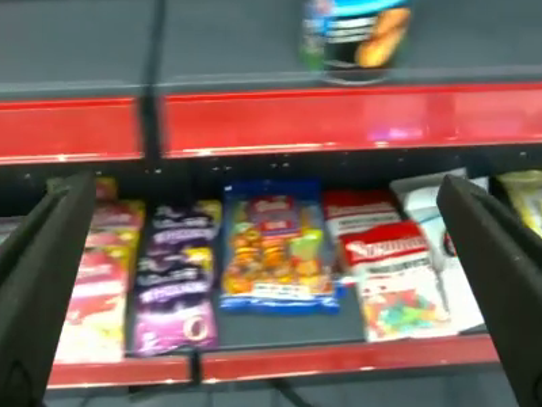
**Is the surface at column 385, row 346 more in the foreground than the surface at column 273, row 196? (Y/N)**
Y.

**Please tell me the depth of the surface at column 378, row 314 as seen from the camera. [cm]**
62.4

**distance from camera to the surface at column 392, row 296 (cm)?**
63.2

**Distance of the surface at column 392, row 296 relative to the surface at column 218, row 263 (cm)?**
24.8

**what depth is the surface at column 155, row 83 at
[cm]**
28.4

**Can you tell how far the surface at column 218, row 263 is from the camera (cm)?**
65.3

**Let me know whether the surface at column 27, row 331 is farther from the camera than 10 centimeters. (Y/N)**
N.

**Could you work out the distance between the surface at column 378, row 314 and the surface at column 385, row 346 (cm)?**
4.3

